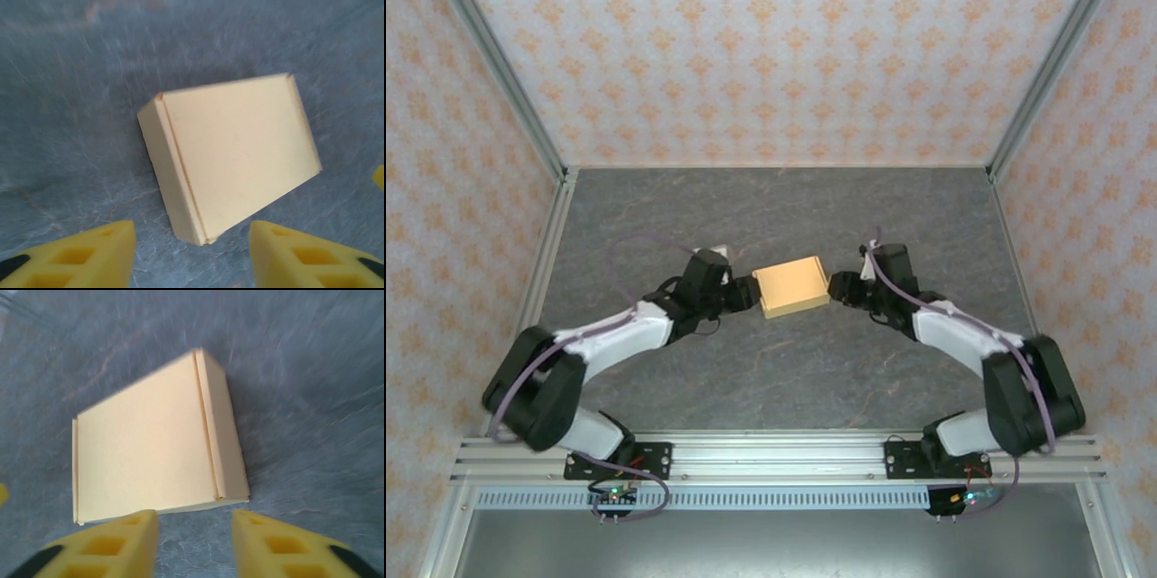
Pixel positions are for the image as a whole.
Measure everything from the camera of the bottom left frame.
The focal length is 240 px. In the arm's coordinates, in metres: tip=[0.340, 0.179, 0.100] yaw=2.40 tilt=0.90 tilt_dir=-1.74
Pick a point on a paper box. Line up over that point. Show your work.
Paper box: pixel (159, 448)
Spot straight below the gripper: (264, 509)
Error right in the image ~ -0.058 m
Error up in the image ~ 0.042 m
Image right, in the arm's axes = (cos(yaw), sin(yaw)) = (cos(2.40), sin(2.40)) = (-0.737, 0.675)
Image up, in the arm's axes = (-sin(yaw), cos(yaw)) = (-0.675, -0.737)
Move = error right * image right + error up * image up = -0.058 * (-0.737, 0.675) + 0.042 * (-0.675, -0.737) = (0.014, -0.070) m
New position = tip + move = (0.340, 0.179) + (0.014, -0.070) = (0.354, 0.109) m
Length of the move = sqrt(0.014**2 + (-0.070)**2) = 0.071 m
Lined up before moving (within 0.02 m)? 0.071 >= 0.02, so no
